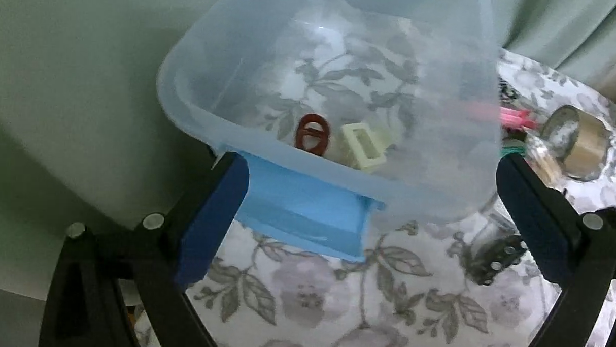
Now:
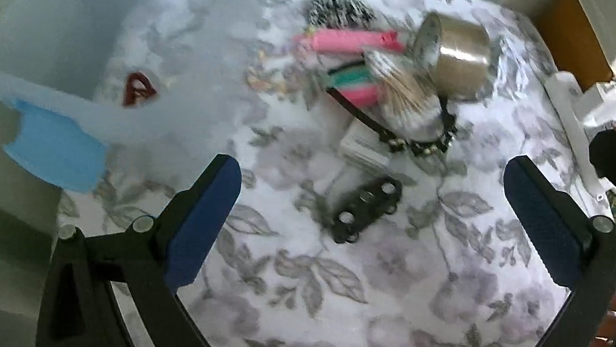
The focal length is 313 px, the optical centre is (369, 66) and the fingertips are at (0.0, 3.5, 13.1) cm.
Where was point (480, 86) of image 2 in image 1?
[592, 171]
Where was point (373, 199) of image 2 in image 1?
[513, 252]
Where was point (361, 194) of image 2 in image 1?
[505, 247]
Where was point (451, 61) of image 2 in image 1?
[581, 150]
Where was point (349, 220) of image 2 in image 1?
[497, 267]
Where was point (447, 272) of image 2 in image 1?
[543, 312]
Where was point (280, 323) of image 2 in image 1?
out of view
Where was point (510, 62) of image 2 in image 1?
[614, 153]
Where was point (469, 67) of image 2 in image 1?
[590, 156]
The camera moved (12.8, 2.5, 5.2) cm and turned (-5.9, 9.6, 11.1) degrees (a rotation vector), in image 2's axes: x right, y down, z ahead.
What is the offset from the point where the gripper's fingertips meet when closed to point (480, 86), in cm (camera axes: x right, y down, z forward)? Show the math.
Match in image 1: (592, 171)
Lens distortion: too large to triangulate
Estimated depth ≈ 30.0 cm
Right of the camera ≈ 11.1 cm
Down from the camera ≈ 2.0 cm
From the fingertips = (right, down, depth) - fingertips = (11.1, 2.0, 30.0) - (0.0, 3.5, 13.1) = (11.1, -1.5, 16.9) cm
Between the fingers? no
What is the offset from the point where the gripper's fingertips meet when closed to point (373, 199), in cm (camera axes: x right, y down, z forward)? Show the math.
Match in image 1: (513, 252)
Lens distortion: too large to triangulate
Estimated depth ≈ 23.8 cm
Right of the camera ≈ 0.3 cm
Down from the camera ≈ 10.8 cm
From the fingertips = (right, down, depth) - fingertips = (0.3, 10.8, 23.8) - (0.0, 3.5, 13.1) = (0.3, 7.3, 10.7) cm
Between the fingers? no
